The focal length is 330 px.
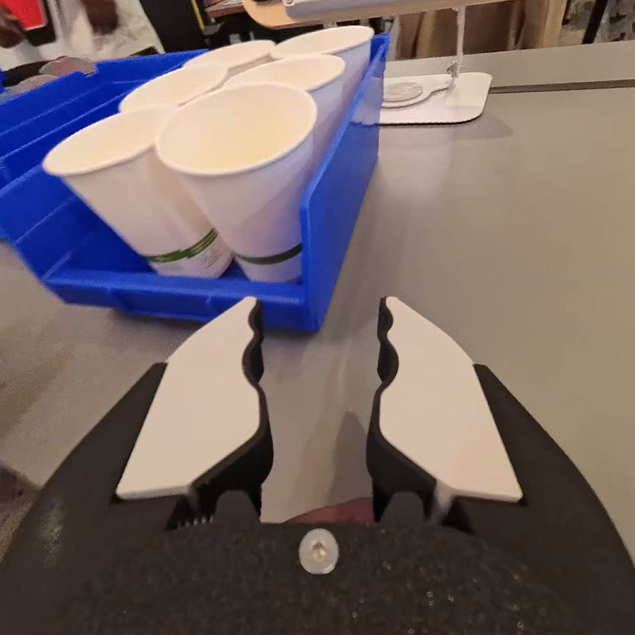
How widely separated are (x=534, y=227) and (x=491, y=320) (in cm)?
10.4

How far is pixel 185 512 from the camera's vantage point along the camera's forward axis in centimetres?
6.1

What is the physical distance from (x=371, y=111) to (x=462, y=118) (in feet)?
0.604

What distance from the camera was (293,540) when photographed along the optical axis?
0.163ft

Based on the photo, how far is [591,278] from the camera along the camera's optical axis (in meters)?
0.213

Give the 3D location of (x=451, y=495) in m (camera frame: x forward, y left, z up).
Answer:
(0.060, -0.025, -0.033)

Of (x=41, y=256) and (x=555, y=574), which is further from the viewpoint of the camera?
(x=41, y=256)

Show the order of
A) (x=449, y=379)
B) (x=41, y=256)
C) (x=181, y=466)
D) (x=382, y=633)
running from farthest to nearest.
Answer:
(x=41, y=256) > (x=449, y=379) > (x=181, y=466) > (x=382, y=633)

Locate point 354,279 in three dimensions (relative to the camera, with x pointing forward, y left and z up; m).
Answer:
(0.253, -0.030, 0.029)

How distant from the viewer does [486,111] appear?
402 mm

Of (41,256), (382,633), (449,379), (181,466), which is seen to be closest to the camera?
(382,633)

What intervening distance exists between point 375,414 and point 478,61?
660mm

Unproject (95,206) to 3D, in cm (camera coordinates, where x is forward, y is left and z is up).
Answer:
(21.1, 13.9, 6.9)

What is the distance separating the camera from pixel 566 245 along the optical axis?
9.31 inches

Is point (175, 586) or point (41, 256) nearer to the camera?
point (175, 586)

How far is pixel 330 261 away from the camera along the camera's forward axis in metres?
0.217

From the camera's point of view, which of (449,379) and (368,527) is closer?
(368,527)

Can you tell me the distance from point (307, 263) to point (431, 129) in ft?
1.097

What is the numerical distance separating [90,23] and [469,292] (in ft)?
4.178

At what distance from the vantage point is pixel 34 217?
9.08 inches

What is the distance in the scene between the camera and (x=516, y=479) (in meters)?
0.062

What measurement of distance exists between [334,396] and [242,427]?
0.407 ft

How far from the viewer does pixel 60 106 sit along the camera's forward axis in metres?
0.462
